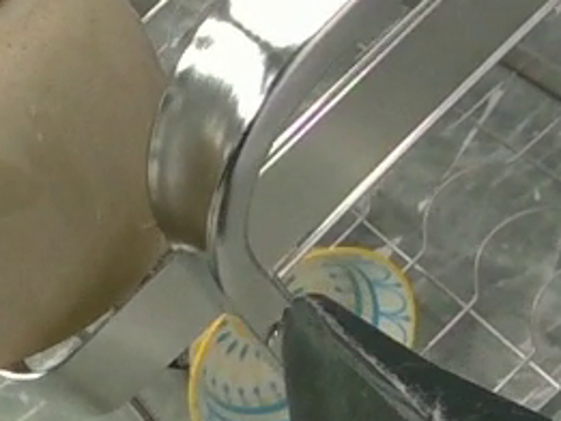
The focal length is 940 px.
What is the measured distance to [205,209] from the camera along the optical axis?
0.164 m

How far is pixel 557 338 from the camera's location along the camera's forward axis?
20.92 inches

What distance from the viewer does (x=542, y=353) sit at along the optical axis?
20.89 inches

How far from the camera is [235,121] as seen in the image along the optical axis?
157 millimetres

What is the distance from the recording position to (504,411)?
9.9 centimetres

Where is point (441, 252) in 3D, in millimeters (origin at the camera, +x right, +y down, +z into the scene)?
(89, 24, 569)

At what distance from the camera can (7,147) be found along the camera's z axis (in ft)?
0.529

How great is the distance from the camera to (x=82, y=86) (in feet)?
0.563

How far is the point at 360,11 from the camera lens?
16.0 cm

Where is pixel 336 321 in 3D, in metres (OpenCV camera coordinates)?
(0.007, 0.015, 0.129)

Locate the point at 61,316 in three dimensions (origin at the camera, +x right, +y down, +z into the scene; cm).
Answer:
(-4.3, 2.1, 18.1)

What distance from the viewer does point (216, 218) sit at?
0.539ft
